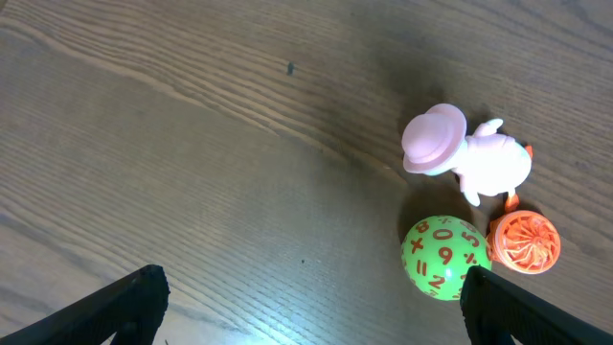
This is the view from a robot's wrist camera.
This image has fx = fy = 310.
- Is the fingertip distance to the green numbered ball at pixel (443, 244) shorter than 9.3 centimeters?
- no
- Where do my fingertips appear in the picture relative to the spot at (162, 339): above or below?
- In the picture, the fingertips are above the spot at (162, 339).
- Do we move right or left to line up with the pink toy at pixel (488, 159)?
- Right, judging by the image.
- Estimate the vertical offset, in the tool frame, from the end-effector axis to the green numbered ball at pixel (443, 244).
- The gripper should go 7.4 centimeters down.
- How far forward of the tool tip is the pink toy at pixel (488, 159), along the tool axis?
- About 16.6 centimeters.
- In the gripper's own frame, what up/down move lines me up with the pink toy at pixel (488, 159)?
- You'd move 3.1 centimeters down.
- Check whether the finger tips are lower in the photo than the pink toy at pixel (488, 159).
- Yes.
